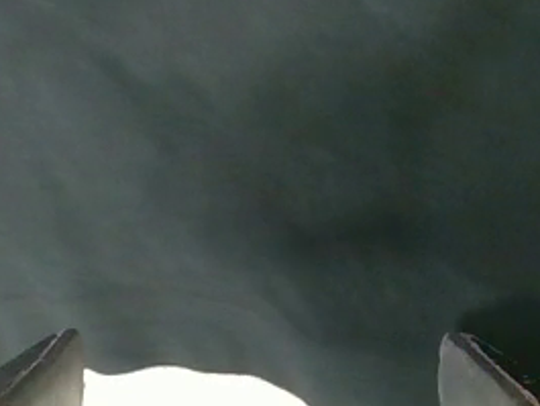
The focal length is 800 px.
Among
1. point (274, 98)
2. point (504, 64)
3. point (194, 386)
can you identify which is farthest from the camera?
point (194, 386)

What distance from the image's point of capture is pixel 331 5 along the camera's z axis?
0.133m

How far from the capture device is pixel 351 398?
0.554 ft

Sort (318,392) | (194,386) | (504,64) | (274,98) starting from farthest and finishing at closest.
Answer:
(194,386), (318,392), (274,98), (504,64)

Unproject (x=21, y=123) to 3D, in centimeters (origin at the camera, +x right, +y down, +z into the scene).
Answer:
(-5.5, -1.7, 17.8)

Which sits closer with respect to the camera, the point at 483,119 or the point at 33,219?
the point at 483,119

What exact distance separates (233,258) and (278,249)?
0.011 metres

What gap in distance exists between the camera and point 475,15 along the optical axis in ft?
0.407

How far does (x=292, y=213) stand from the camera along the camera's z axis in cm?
15.9

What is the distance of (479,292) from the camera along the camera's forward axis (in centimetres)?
14.7

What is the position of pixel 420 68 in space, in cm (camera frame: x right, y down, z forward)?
(2.5, -2.2, 13.3)

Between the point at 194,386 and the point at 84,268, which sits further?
the point at 194,386

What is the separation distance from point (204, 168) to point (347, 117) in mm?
34

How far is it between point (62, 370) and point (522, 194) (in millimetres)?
82

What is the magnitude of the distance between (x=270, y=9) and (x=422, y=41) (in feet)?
0.087

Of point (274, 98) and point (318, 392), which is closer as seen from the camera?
point (274, 98)

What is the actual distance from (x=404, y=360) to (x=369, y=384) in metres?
0.010

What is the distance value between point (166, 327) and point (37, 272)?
0.035 metres

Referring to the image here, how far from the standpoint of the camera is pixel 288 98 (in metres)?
0.147

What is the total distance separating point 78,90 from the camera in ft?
0.549

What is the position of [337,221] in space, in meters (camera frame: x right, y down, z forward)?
(0.013, 0.004, 0.156)

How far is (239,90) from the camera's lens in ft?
0.493

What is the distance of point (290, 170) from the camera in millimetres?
155
